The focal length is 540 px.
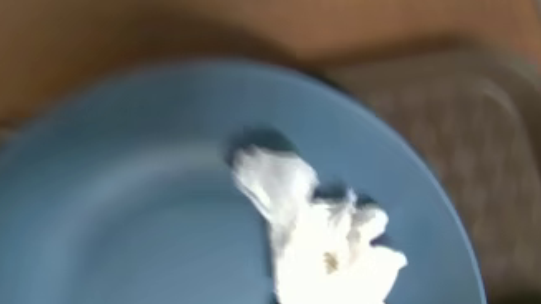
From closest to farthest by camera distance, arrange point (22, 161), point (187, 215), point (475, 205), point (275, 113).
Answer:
1. point (22, 161)
2. point (275, 113)
3. point (187, 215)
4. point (475, 205)

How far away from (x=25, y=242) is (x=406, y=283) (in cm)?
15.0

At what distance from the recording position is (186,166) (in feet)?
0.768

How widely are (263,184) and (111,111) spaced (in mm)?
65

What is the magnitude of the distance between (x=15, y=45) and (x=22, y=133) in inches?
2.81

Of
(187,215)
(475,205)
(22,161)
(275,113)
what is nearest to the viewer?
(22,161)

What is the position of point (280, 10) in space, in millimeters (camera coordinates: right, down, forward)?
(4, -66, 263)

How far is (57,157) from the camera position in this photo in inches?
7.46

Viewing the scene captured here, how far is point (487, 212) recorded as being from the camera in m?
0.265

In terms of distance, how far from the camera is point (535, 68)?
0.275 m

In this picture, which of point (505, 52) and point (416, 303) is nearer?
point (416, 303)

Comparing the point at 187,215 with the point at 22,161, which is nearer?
the point at 22,161

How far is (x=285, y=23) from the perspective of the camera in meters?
0.262

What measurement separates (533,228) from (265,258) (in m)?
0.138

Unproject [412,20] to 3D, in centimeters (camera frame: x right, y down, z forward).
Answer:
(7.1, -6.5, 27.9)

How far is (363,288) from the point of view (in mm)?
211

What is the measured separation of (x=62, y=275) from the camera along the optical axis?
0.208 m

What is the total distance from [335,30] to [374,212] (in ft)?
0.319

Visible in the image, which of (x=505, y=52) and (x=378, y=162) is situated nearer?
(x=378, y=162)

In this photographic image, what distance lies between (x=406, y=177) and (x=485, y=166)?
0.273 feet

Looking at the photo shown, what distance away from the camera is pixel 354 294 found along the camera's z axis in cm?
21.1

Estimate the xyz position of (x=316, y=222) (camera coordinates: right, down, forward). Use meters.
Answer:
(0.018, 0.028, 0.212)

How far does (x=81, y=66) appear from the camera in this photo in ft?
0.767
